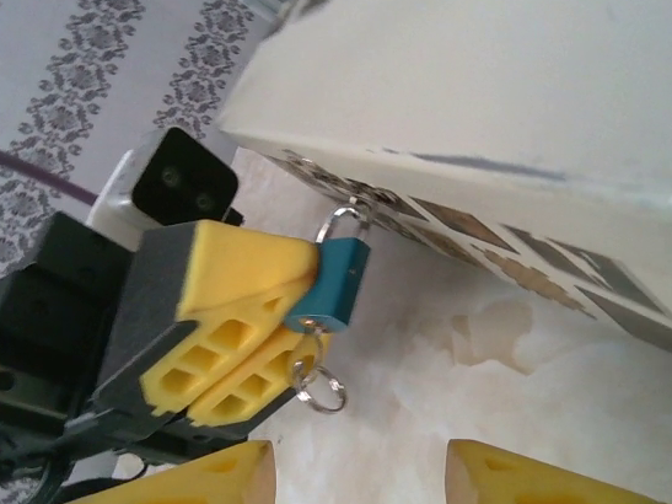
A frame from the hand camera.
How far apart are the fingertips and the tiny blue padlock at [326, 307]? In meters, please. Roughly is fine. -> The fingertips are 0.04 m from the tiny blue padlock at [326, 307].
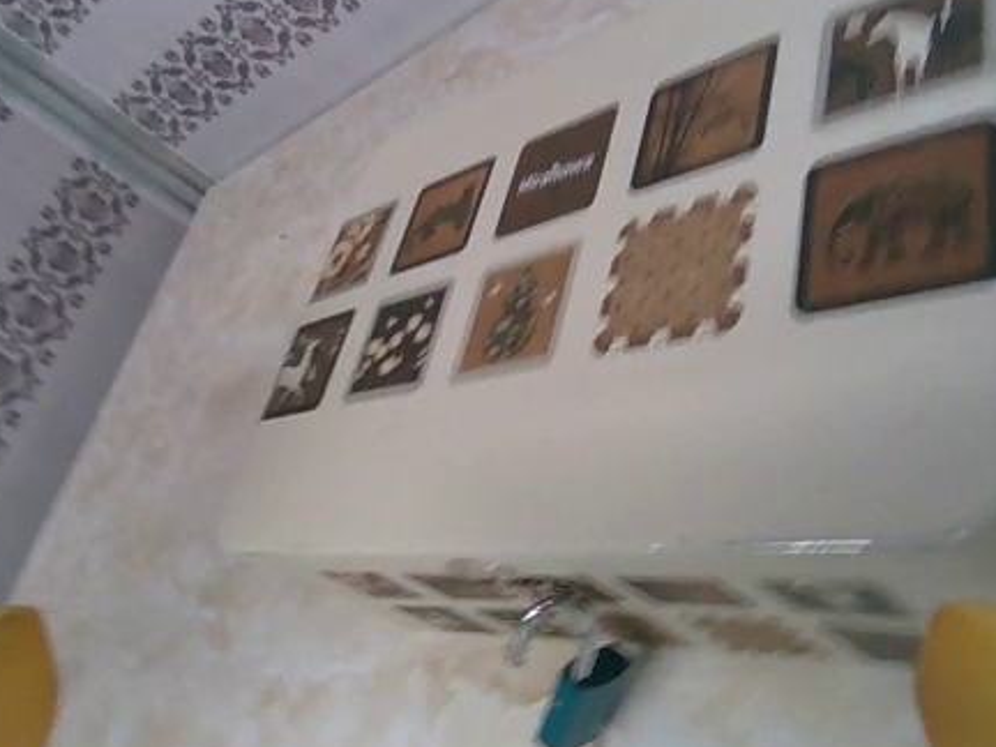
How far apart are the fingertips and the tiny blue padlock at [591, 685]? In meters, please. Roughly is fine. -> The fingertips are 0.17 m from the tiny blue padlock at [591, 685].
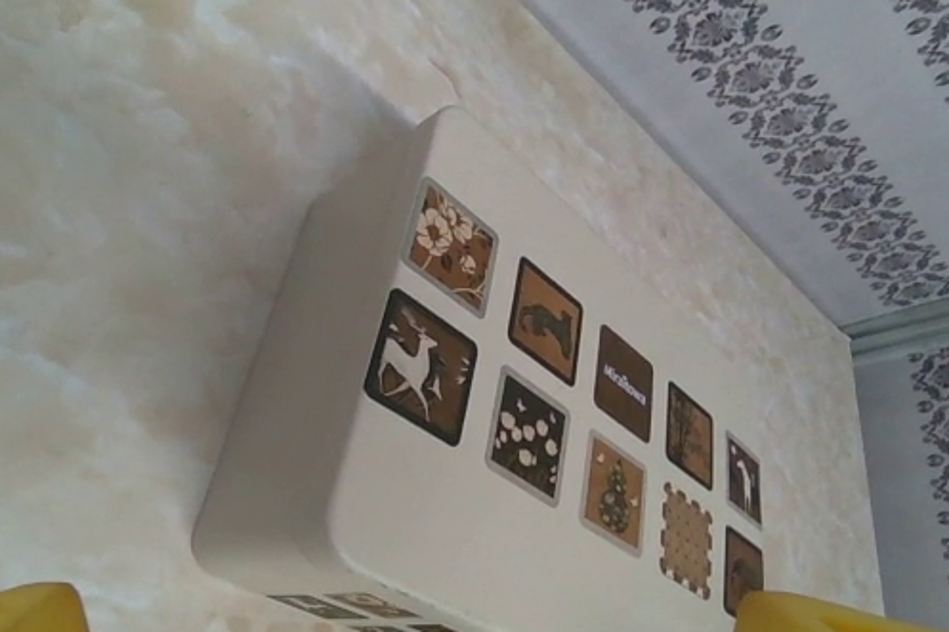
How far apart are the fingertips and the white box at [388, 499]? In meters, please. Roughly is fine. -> The fingertips are 0.12 m from the white box at [388, 499].
